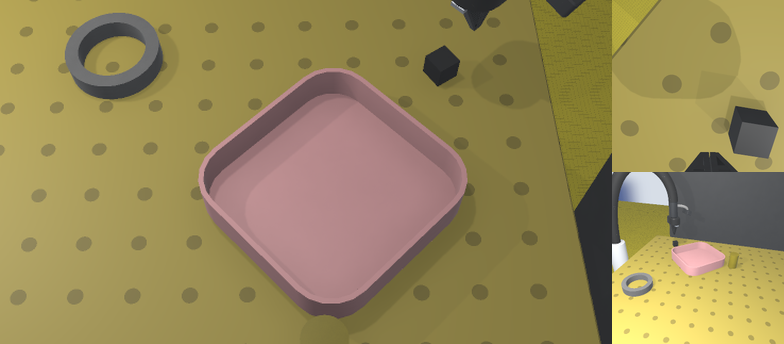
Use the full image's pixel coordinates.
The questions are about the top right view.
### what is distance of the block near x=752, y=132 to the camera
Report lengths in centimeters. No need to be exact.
The depth is 16 cm.

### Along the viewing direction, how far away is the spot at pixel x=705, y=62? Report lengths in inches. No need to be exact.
I'd estimate 7 in.

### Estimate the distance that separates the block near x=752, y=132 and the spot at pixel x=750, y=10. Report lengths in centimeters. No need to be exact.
I'd say 9 cm.

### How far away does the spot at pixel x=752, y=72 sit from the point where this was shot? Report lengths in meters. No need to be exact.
0.17 m, roughly.

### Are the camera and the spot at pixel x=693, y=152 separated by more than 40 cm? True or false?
False.

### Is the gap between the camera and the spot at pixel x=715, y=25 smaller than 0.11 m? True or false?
False.

